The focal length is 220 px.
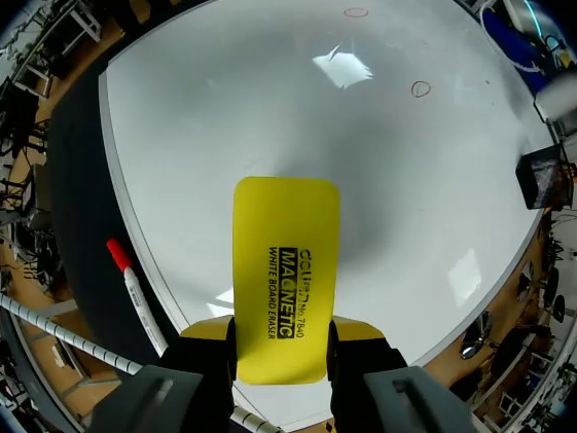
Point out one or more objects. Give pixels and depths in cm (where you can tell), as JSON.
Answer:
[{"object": "eraser", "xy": [285, 271], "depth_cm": 8.7}, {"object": "mesh holder", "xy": [545, 175]}]

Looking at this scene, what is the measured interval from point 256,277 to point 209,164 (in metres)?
0.131

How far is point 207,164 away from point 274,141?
2.45 inches

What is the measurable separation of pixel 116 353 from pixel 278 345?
255 mm

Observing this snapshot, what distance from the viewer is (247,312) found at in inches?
3.33

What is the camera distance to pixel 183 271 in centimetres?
17.2

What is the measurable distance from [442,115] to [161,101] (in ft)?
1.045

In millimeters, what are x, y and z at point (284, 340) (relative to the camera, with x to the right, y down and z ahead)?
(-2, 55, 85)

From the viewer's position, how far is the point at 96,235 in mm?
175

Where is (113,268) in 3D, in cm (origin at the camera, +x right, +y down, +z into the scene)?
(-18.9, 5.5, 17.4)

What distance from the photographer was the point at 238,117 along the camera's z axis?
183mm

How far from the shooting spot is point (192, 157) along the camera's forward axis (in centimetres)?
18.0

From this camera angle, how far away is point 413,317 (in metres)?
0.171

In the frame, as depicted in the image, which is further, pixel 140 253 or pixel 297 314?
pixel 140 253

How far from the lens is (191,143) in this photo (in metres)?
0.181

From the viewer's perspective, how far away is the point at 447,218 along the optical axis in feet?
0.583

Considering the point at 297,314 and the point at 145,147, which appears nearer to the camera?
the point at 297,314
